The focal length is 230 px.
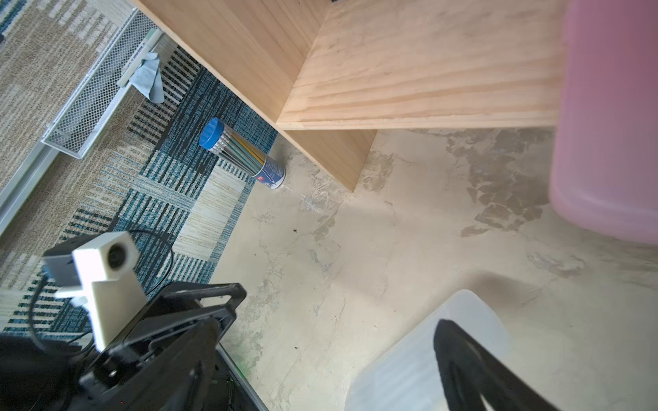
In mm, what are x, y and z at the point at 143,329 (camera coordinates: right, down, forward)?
(-145, 94, 184)

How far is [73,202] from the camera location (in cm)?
48.4

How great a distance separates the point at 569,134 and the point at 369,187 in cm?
34.6

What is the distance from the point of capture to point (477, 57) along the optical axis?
0.564ft

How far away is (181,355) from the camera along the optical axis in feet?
0.246

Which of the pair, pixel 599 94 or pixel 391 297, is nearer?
pixel 599 94

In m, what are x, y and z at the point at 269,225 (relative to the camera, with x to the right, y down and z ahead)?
(-0.139, 0.052, 0.586)

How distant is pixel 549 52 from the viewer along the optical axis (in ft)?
0.475

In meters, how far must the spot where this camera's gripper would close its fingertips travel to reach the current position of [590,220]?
0.122

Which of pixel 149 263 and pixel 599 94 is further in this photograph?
pixel 149 263

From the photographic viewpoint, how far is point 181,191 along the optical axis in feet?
2.053

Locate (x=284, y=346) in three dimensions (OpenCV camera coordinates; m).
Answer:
(-0.076, 0.248, 0.431)

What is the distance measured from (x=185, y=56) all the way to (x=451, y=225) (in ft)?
2.281

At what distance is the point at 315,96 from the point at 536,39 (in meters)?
0.200

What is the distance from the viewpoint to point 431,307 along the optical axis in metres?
0.317

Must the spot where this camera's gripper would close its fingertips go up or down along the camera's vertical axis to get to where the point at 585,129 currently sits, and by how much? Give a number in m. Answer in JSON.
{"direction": "up", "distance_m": 0.082}

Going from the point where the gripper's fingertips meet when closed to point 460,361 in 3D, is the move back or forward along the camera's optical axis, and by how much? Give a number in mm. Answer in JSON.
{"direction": "back", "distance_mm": 17}

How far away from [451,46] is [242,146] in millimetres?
447

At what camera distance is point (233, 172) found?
0.718 metres

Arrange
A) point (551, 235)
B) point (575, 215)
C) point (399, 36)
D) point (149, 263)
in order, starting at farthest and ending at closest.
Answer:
point (149, 263), point (551, 235), point (399, 36), point (575, 215)

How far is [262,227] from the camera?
60.2 centimetres

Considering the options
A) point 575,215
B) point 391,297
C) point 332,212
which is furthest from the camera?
point 332,212

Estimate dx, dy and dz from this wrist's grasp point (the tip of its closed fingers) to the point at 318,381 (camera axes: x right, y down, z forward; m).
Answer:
(-0.010, 0.215, 0.274)

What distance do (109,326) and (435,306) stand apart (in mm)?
353

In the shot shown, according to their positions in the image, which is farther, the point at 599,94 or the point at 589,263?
the point at 589,263

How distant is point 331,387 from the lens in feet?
1.161

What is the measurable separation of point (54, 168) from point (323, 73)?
0.565 m
